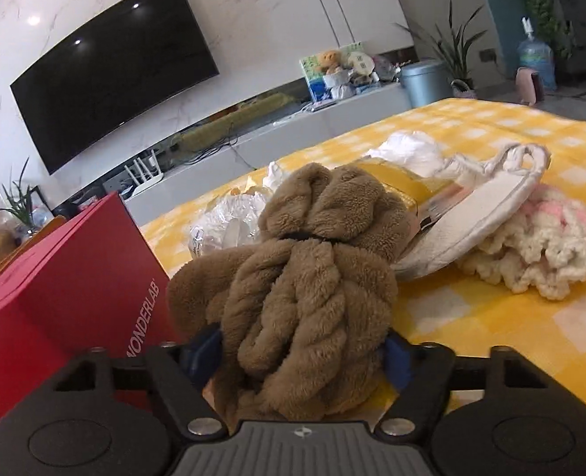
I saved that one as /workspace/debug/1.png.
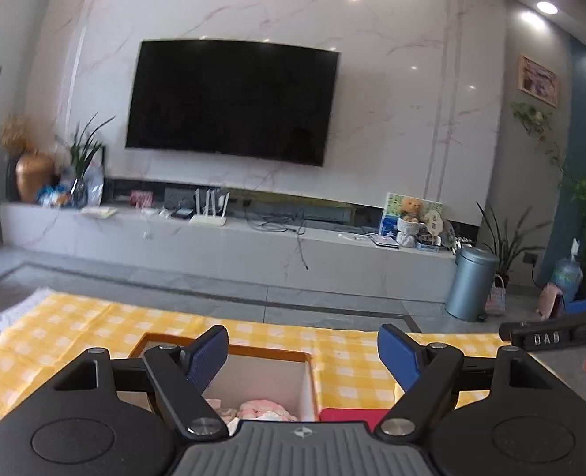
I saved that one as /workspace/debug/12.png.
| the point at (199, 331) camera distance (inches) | 22 |
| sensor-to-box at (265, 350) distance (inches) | 14 |
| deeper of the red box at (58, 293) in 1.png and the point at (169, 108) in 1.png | point at (169, 108) in 1.png |
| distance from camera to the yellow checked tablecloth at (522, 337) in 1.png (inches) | 5 |
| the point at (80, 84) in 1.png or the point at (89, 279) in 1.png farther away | point at (80, 84) in 1.png |
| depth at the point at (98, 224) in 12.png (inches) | 64 |
